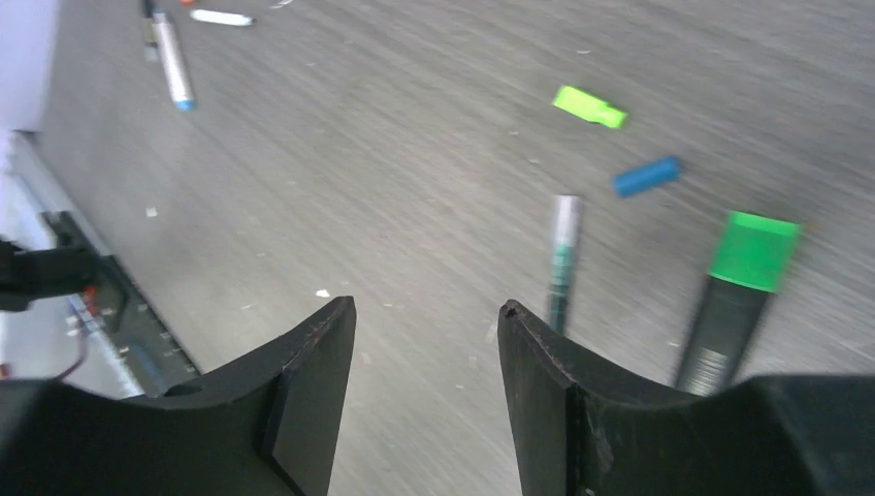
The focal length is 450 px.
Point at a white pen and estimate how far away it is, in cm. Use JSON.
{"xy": [165, 33], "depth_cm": 44.5}
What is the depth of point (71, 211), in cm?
61.9
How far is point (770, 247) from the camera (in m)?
0.199
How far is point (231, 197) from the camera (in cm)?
42.5
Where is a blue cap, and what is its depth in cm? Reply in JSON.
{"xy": [660, 171], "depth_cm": 22.4}
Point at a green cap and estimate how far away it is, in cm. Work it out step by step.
Location: (760, 238)
Edges: (744, 285), (766, 218)
Size in pixels = √((766 − 744)² + (285 − 218)²) = 71 px
Actual size ≈ 3.2 cm
Depth = focal length × actual size / size in pixels = 450 × 3.2 / 71 = 20.3 cm
